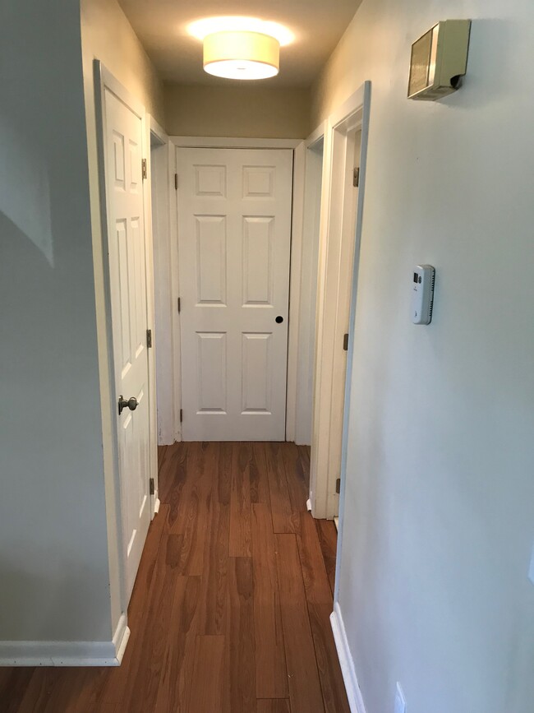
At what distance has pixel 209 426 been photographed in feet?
13.0

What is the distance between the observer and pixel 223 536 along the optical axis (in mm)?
2811

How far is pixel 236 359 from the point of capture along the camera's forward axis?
3.84 m

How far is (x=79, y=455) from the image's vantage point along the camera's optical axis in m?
1.83

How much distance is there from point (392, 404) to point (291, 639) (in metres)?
1.22

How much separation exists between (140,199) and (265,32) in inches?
34.9

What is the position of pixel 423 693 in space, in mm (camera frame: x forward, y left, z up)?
(1188, -340, -732)

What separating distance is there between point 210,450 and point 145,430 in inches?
46.2

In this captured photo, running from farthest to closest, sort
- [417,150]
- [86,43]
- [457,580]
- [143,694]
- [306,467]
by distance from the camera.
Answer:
[306,467] > [143,694] > [86,43] > [417,150] > [457,580]

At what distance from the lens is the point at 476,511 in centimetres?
94

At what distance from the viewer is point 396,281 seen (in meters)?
1.46

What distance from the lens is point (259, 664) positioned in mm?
2033

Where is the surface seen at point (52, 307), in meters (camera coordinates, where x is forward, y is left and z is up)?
(1.72, 0.67, 0.16)

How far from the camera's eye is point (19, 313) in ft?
5.66

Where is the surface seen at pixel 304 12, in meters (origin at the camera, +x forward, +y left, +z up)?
(2.06, -0.14, 1.30)

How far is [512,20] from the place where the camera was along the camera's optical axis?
0.83 m

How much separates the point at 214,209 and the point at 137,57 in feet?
4.01

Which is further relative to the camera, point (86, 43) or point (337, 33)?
point (337, 33)

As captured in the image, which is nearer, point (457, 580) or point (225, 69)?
point (457, 580)

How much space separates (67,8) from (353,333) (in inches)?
52.4

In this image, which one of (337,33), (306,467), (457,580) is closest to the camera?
(457,580)

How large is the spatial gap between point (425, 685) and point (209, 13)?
2298 millimetres

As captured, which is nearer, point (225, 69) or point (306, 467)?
point (225, 69)
